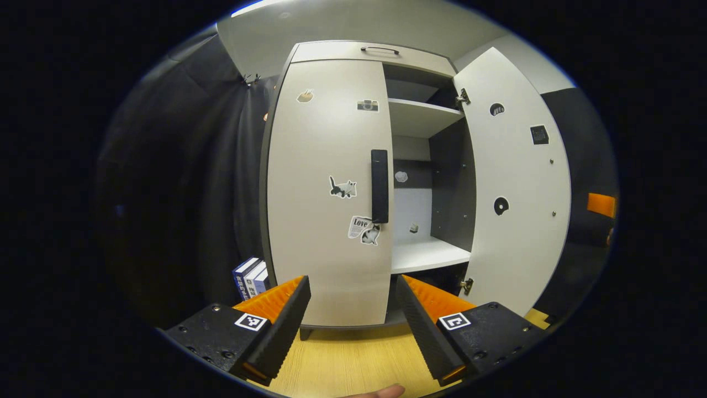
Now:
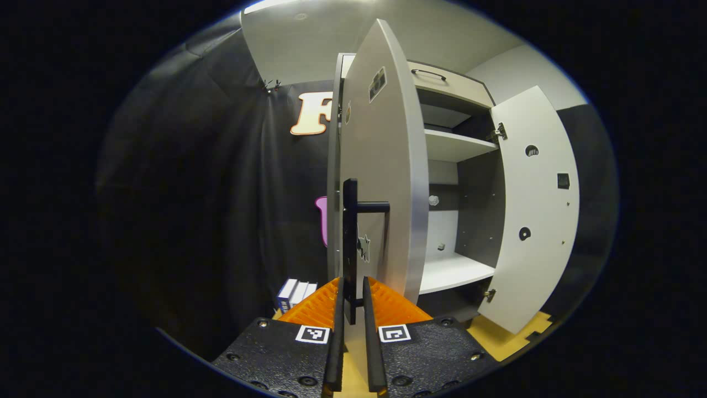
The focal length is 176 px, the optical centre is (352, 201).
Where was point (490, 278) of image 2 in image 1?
[466, 265]
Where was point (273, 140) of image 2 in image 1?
[249, 128]
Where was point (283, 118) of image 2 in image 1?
[259, 108]
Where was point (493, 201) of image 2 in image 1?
[464, 173]
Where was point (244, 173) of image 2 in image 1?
[221, 158]
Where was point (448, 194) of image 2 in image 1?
[419, 171]
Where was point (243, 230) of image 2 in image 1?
[219, 213]
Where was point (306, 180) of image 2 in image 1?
hidden
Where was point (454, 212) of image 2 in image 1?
[427, 191]
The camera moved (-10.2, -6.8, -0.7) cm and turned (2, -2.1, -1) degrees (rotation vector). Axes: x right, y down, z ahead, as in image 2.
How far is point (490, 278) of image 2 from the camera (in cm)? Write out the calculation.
In image 1: (466, 265)
Lens distortion: too large to triangulate
Depth by eye ~ 36.4 cm
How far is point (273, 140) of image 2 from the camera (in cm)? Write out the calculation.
In image 1: (249, 128)
Lens distortion: too large to triangulate
Depth by eye ~ 72.1 cm
